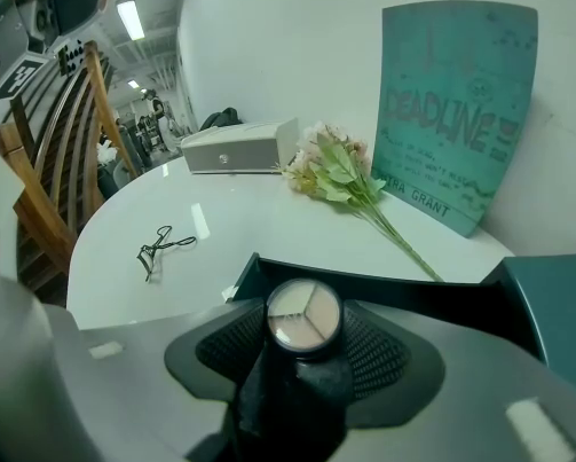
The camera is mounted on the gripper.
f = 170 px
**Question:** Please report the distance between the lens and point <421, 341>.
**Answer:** Roughly 5.1 centimetres from the viewpoint.

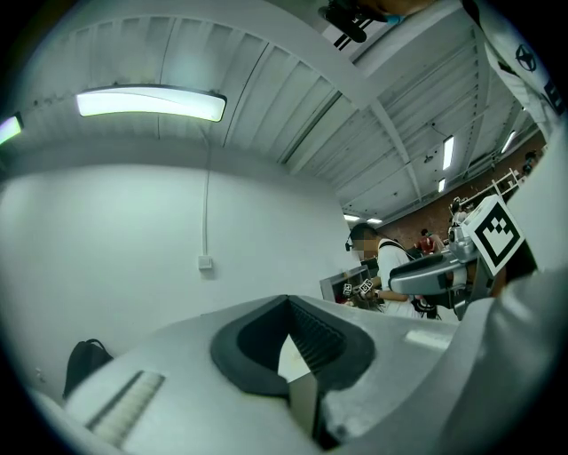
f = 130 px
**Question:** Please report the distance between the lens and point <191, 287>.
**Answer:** Roughly 70.5 centimetres from the viewpoint.

